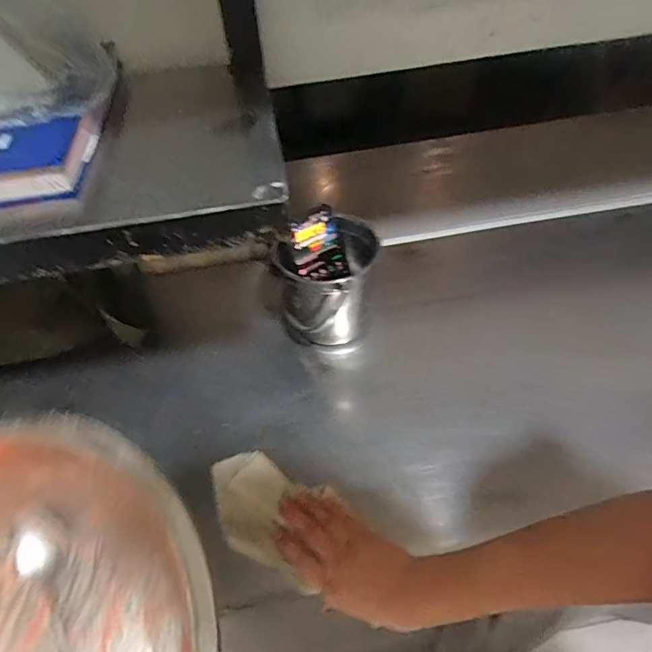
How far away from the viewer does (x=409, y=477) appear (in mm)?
527

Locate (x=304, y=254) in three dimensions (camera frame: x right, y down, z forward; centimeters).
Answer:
(-2.8, -9.4, 62.9)

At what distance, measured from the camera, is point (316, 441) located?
0.558 m

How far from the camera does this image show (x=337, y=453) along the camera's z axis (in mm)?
549

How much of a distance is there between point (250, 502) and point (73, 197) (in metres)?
0.333

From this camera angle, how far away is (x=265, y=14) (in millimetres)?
690

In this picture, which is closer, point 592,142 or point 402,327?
point 402,327

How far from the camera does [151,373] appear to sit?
24.18 inches

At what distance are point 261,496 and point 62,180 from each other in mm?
349

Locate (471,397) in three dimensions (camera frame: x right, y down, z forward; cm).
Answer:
(18.1, 8.8, 59.1)

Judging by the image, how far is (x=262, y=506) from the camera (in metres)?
0.491

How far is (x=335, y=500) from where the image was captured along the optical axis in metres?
0.497

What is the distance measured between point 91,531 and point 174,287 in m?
0.336

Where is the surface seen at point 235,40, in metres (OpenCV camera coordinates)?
(-0.100, -0.315, 0.524)

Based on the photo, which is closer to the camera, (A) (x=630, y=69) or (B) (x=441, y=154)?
(A) (x=630, y=69)

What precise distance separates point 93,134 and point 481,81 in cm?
52.6

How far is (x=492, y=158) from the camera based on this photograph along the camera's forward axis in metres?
1.123

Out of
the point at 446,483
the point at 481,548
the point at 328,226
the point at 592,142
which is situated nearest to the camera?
the point at 481,548

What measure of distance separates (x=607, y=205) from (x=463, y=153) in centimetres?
37.2

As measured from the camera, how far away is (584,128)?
3.408 feet

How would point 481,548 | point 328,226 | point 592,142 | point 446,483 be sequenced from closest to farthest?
1. point 481,548
2. point 446,483
3. point 328,226
4. point 592,142

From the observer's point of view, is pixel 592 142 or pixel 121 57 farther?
pixel 592 142

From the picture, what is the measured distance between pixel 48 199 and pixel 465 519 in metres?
0.493
